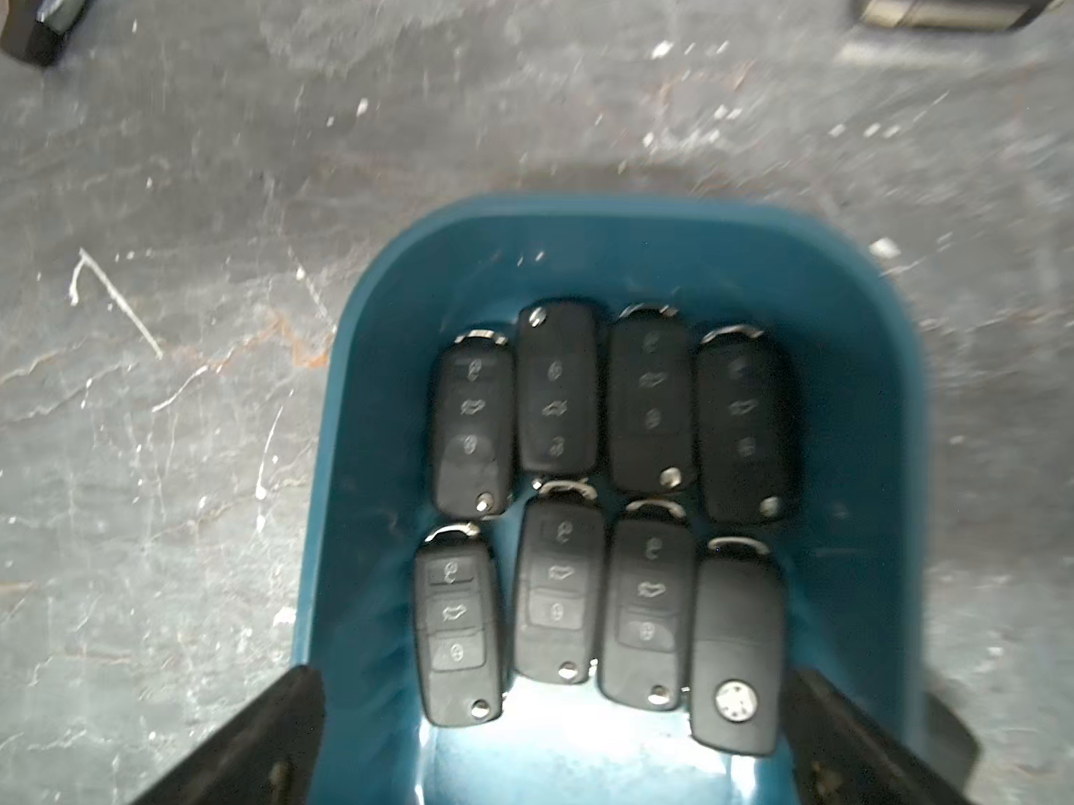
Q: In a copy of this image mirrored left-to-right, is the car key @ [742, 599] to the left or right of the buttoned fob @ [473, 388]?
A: left
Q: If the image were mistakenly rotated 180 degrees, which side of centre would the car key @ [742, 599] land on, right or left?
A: left
